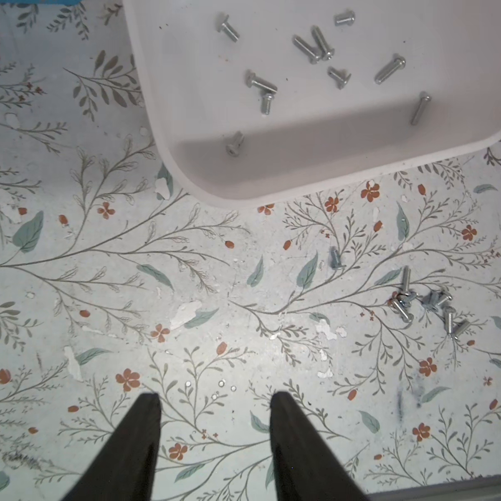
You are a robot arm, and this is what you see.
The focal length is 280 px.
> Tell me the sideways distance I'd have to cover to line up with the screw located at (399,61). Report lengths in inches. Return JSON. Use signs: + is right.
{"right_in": 5.8}
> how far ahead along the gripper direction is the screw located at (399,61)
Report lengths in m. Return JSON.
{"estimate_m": 0.208}
